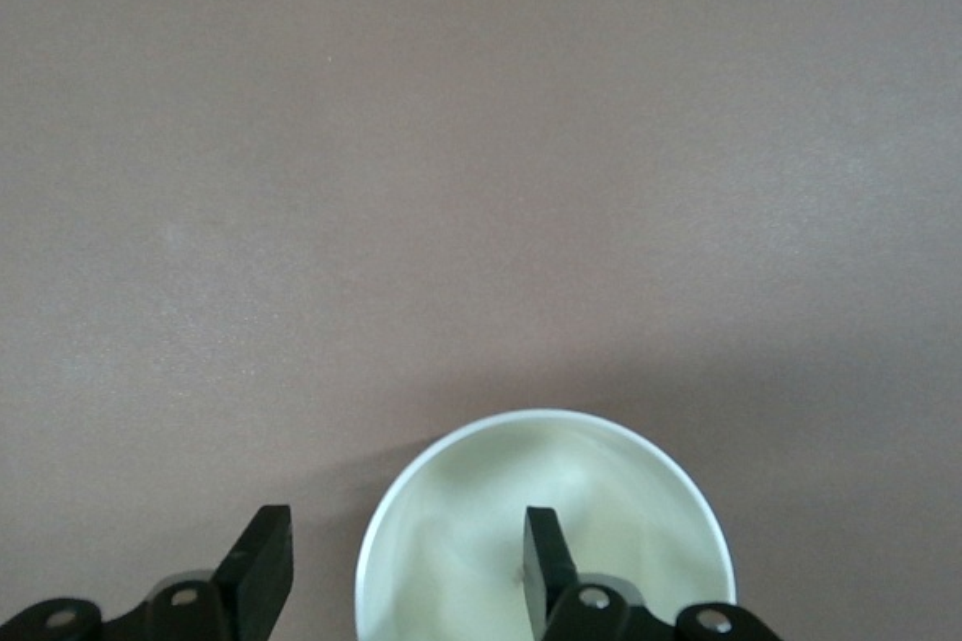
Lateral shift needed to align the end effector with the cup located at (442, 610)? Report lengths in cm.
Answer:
right: 0.9
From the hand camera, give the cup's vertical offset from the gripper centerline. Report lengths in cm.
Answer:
down: 2.7
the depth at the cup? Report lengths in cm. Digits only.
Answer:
18.8
